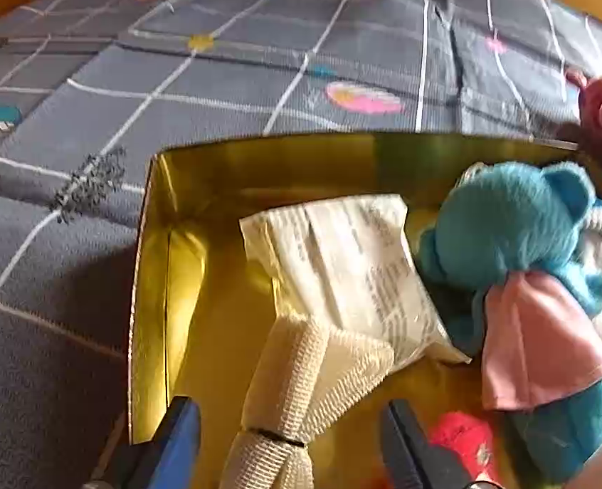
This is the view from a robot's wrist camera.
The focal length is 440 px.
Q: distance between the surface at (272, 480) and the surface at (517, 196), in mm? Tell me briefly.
The surface at (272, 480) and the surface at (517, 196) sit about 149 mm from each other.
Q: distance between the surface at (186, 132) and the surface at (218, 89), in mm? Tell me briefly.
The surface at (186, 132) and the surface at (218, 89) sit about 61 mm from each other.
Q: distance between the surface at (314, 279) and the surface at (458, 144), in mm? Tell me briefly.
The surface at (314, 279) and the surface at (458, 144) sit about 125 mm from each other.
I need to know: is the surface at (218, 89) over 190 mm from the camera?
yes
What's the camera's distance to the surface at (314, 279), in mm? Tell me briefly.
Relative to the camera, the surface at (314, 279) sits at a depth of 179 mm.
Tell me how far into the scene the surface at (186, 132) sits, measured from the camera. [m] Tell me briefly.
From where the picture was taken, the surface at (186, 132) is about 0.297 m away.
